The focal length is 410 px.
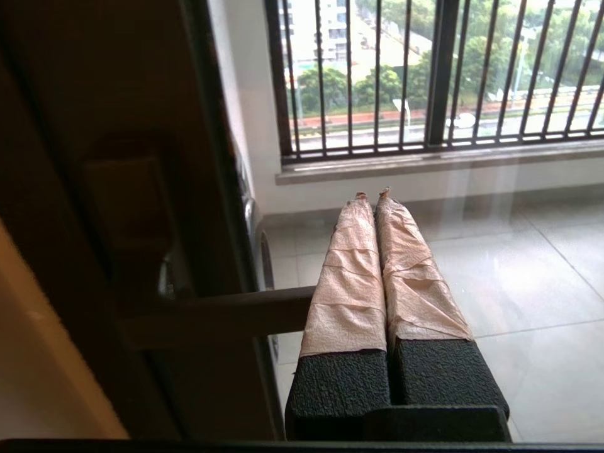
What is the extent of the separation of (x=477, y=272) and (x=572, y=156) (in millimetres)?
952

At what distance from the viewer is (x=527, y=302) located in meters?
1.57

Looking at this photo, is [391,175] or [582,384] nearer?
[582,384]

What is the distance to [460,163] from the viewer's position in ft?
6.48

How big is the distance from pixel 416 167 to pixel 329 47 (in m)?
0.69

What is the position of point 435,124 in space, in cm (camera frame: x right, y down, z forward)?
(67.4, -51.3, 200.9)

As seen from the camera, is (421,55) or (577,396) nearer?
(577,396)

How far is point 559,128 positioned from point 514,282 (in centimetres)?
104.2

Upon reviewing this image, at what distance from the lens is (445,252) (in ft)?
5.99

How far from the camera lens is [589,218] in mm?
1938

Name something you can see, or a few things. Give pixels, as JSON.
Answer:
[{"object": "handle", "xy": [216, 314]}]

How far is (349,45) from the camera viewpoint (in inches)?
67.74

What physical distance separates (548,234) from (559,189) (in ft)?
1.34

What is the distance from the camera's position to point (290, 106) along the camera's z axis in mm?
1868

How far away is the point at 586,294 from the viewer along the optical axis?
157.2cm

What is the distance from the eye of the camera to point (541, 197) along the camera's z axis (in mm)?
2089

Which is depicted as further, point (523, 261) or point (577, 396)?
point (523, 261)

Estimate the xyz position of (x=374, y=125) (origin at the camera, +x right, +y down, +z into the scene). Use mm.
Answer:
(353, -491, 1974)
